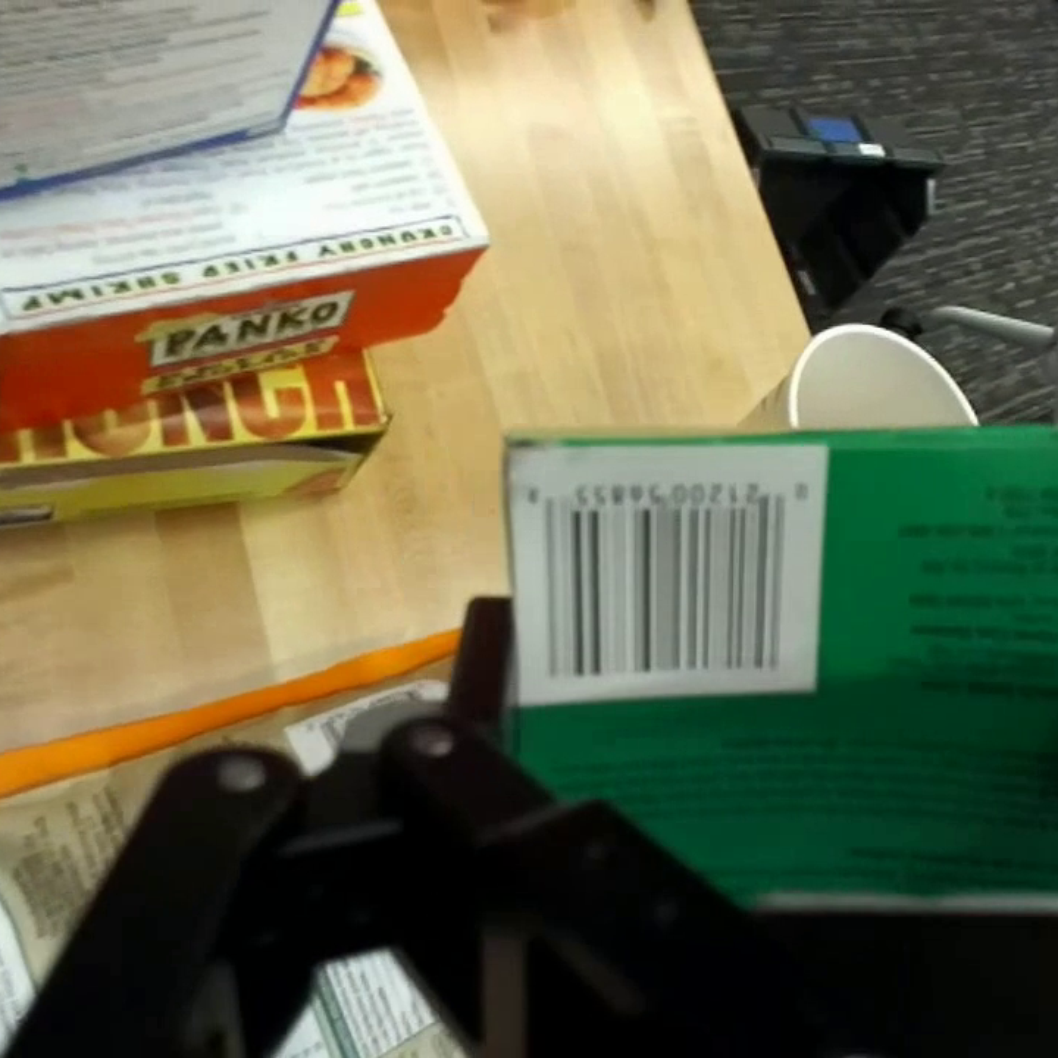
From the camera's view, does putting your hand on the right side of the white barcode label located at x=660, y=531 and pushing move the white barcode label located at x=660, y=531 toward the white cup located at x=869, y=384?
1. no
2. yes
1
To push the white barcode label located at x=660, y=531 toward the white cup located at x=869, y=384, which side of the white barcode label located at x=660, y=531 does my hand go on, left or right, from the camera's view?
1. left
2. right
1
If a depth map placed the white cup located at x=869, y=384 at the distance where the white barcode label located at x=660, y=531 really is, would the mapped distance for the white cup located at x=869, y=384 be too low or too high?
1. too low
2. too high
1
